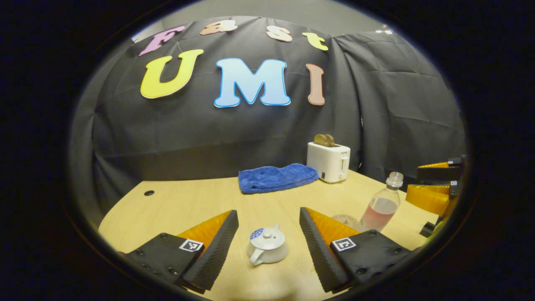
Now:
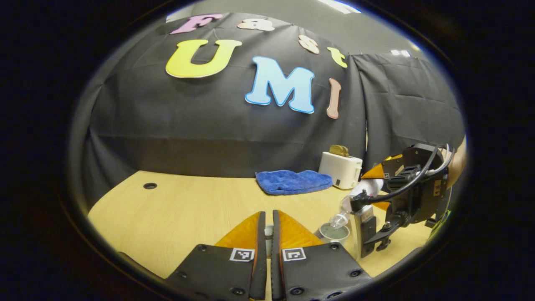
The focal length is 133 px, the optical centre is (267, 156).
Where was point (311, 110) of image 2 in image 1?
[287, 101]
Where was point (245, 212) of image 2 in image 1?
[216, 211]
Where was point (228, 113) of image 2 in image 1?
[201, 120]
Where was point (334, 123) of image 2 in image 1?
[321, 110]
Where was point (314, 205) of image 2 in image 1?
[287, 203]
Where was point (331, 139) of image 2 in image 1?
[320, 127]
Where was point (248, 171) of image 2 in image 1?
[232, 170]
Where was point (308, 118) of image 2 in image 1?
[286, 109]
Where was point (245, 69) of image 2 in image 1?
[211, 75]
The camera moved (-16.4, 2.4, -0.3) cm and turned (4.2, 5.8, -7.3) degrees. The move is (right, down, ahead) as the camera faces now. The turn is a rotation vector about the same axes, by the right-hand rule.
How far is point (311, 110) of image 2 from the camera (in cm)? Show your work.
Same point in image 1: (287, 101)
Lens distortion: too large to triangulate
Depth by eye ≈ 66.5 cm
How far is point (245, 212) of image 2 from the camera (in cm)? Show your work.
Same point in image 1: (216, 211)
Lens distortion: too large to triangulate
Depth by eye ≈ 34.5 cm
